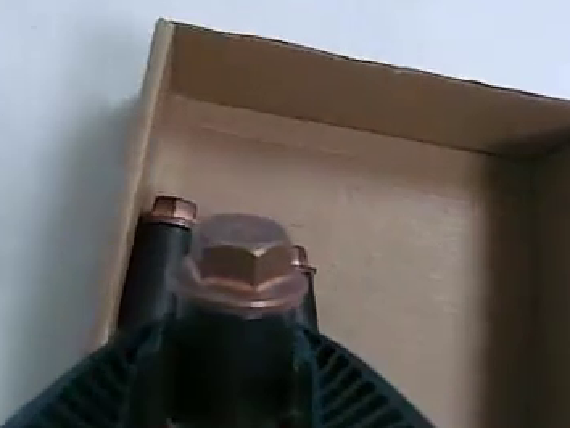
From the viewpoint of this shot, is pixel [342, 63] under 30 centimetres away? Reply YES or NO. YES.
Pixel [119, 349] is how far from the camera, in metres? 0.116 metres.
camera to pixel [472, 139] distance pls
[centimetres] 26.9 centimetres.
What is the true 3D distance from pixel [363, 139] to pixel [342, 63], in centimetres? 4.8 centimetres.
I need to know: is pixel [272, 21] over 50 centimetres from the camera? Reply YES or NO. NO.
